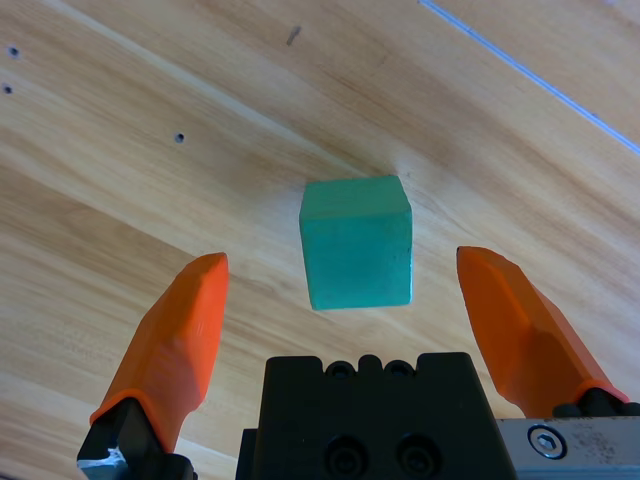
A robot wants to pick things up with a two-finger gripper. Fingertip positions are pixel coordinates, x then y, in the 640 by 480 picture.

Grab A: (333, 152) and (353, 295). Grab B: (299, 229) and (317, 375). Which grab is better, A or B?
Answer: A

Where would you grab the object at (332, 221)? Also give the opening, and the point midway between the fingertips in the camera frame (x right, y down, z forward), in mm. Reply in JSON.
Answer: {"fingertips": [[284, 235], [427, 223]], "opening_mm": 63, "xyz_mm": [16, -6, 173]}

